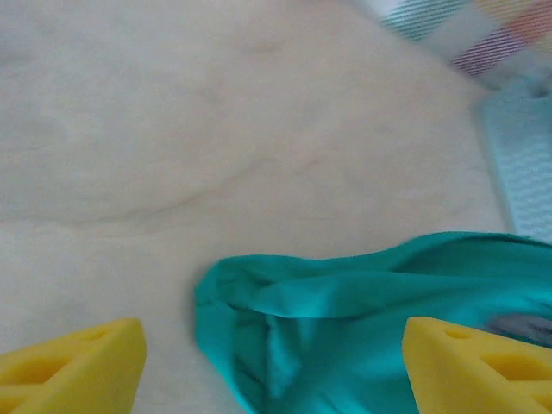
Report the depth value at the spot at (x=57, y=187). A rough figure will do. Answer: 9 in
So how far away from us is the spot at (x=260, y=215) in this picture? A rough figure will do. Answer: 12 in
Say how far the spot at (x=260, y=215) is from the spot at (x=251, y=82). A rough figure will do. Answer: 5 in
Checking: how far is the spot at (x=251, y=82) from my camera right now? A rough figure will do. Answer: 13 in
depth from camera for the spot at (x=203, y=365)
A rough figure will do. Answer: 9 in
how far is the spot at (x=203, y=365) from the spot at (x=547, y=130) in real life
A rough figure will do. Answer: 22 in
Say whether the spot at (x=496, y=297) sits closer to the lens than the spot at (x=363, y=53) does. (yes/no) Answer: yes
